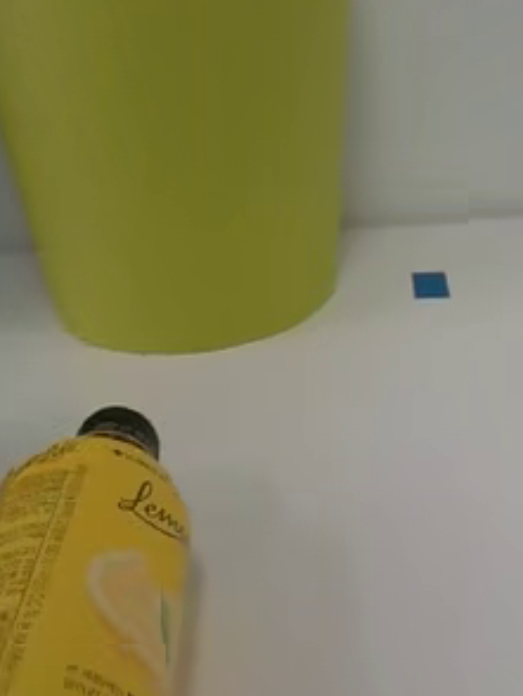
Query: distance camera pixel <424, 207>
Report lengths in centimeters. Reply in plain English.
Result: Roughly 62.2 centimeters.
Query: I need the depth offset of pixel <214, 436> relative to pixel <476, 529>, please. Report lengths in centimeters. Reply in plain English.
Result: I'd say 7.4 centimeters.
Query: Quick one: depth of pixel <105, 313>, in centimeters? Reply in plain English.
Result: It's about 47.7 centimeters away.
